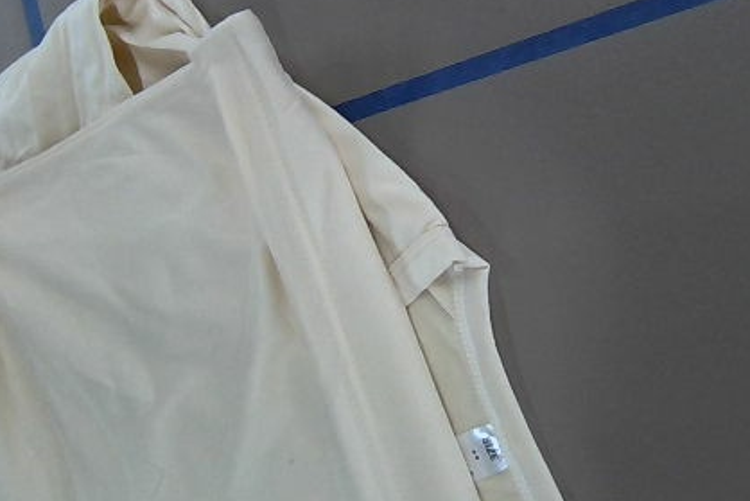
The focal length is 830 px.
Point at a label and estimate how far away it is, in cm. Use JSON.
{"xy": [487, 460], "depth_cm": 33.5}
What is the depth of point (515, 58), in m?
0.349
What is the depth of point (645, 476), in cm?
33.0
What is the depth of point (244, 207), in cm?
36.7
